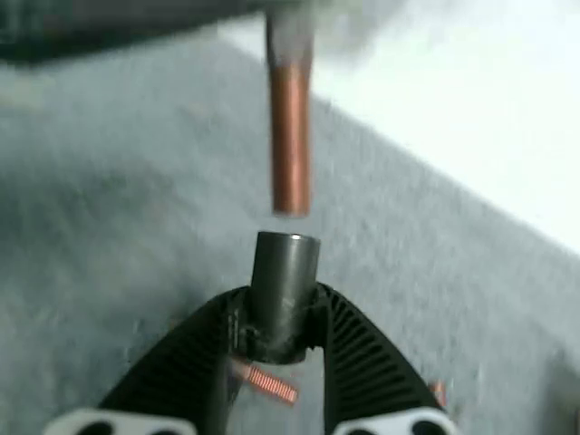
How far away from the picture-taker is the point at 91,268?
228 millimetres

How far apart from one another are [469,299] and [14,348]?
287 mm

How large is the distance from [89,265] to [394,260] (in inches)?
8.27

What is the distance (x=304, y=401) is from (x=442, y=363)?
0.324 ft

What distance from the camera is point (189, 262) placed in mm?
253

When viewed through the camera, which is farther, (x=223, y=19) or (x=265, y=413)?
(x=265, y=413)

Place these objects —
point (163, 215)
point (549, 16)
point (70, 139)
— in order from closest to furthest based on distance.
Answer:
point (163, 215) → point (70, 139) → point (549, 16)

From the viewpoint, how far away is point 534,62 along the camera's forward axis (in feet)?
1.205

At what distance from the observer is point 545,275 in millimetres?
368

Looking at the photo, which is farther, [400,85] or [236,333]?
[400,85]

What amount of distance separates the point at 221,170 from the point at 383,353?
260 mm

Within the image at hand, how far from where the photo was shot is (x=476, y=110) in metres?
0.409

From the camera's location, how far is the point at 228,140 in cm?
36.7

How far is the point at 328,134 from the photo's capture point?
435 millimetres

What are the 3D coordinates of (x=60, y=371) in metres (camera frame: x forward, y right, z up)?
(0.185, -0.109, -0.069)

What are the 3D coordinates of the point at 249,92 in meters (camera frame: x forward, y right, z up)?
(0.445, -0.056, 0.136)

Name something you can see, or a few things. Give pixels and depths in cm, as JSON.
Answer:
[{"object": "dark sleeve", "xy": [287, 276], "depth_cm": 11.3}]

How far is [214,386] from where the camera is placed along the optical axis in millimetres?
84
